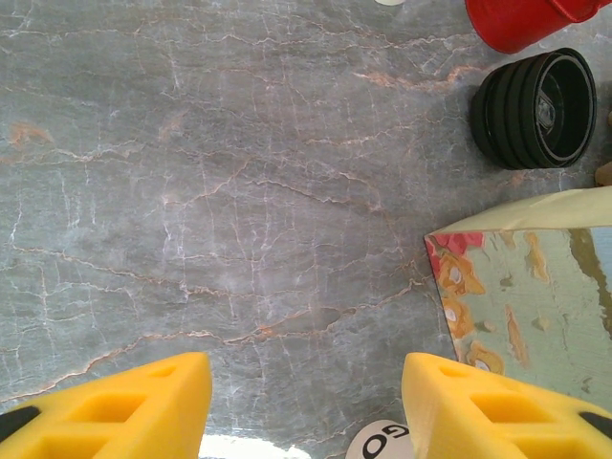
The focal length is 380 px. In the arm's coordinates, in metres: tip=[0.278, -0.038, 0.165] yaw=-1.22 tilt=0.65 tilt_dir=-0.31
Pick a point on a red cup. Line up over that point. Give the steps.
Red cup: pixel (509, 24)
Where the gripper would land: (203, 298)
Gap right in the picture ≈ 0.248 m
Gap up in the picture ≈ 0.217 m
Picture right, in the arm's axes = (cos(yaw), sin(yaw)) = (cos(-1.22), sin(-1.22)) = (0.344, -0.939)
Picture up, in the arm's axes = (-sin(yaw), cos(yaw)) = (0.939, 0.344)
Move = gap right · picture right + gap up · picture up = 0.248 · (0.344, -0.939) + 0.217 · (0.939, 0.344) = (0.289, -0.158) m
New position = tip + move = (0.278, -0.038) + (0.289, -0.158) = (0.567, -0.196) m
Length of the move = √(0.289² + (-0.158)²) = 0.329 m
Lined up to begin with (within 0.02 m)? 0.329 ≥ 0.02, so no
